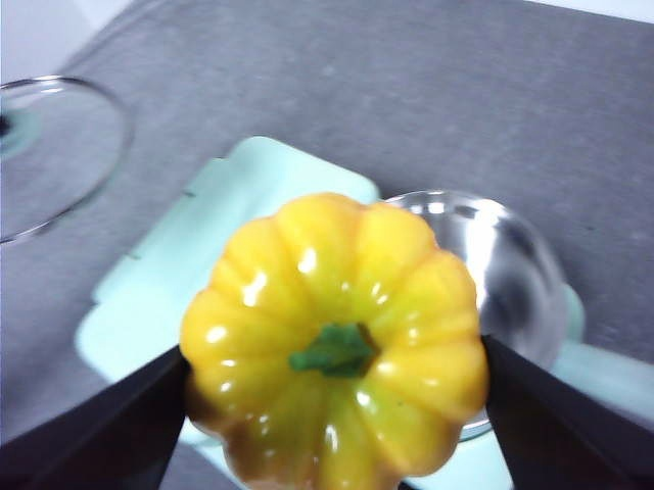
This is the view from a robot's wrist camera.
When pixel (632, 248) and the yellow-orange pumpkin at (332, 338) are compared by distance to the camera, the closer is the yellow-orange pumpkin at (332, 338).
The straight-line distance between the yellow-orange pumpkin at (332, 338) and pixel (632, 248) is 16.5 inches.
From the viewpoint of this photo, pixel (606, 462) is 2.7 inches away.
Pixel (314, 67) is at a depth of 24.6 inches.
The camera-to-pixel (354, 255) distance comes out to 4.1 inches.
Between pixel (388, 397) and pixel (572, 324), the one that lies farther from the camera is pixel (572, 324).
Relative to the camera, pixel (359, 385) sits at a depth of 3.9 inches.
